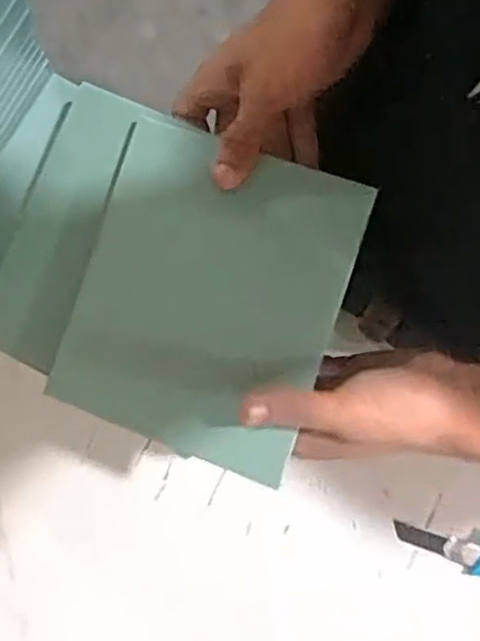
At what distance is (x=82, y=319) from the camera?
0.428 meters

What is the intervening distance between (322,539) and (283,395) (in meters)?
0.348

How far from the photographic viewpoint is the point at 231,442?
435 mm

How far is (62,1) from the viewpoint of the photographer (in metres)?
1.430

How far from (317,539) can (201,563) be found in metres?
0.114

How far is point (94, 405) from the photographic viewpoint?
0.436m

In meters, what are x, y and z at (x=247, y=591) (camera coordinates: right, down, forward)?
(0.000, 0.250, 0.721)

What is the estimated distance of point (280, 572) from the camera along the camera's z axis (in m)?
0.714

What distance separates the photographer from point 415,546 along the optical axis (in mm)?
725

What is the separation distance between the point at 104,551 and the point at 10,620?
10.8cm

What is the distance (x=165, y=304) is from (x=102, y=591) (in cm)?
39.1

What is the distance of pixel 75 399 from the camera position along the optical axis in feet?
1.422

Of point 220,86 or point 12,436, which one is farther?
point 12,436

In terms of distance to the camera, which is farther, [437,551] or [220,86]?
[437,551]

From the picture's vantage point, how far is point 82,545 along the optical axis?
0.697 metres

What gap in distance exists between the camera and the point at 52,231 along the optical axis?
458 millimetres

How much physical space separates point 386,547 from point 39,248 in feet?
1.500

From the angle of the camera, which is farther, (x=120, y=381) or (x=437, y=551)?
(x=437, y=551)

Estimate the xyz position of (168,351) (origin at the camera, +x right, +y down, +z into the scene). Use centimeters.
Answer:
(-4.6, 1.7, 43.5)

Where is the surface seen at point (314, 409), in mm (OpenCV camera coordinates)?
(38, 45, 401)

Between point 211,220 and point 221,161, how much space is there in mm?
38
